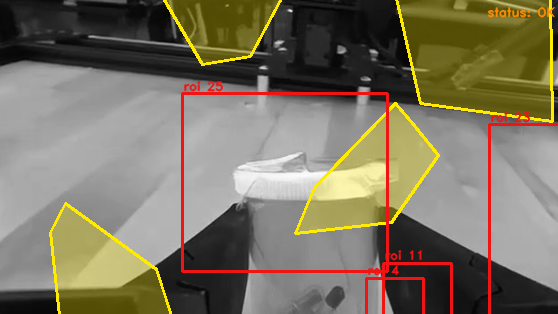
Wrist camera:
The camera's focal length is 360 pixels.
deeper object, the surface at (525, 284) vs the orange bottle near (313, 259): The orange bottle near (313, 259)
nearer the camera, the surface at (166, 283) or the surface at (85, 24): The surface at (166, 283)
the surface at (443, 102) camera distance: 38 cm
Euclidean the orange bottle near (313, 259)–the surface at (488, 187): 20 cm
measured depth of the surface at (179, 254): 7 cm
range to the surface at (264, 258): 10 cm
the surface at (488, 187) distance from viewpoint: 24 cm
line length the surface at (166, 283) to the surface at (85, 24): 205 cm
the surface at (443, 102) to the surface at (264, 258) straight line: 35 cm
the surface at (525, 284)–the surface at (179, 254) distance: 6 cm
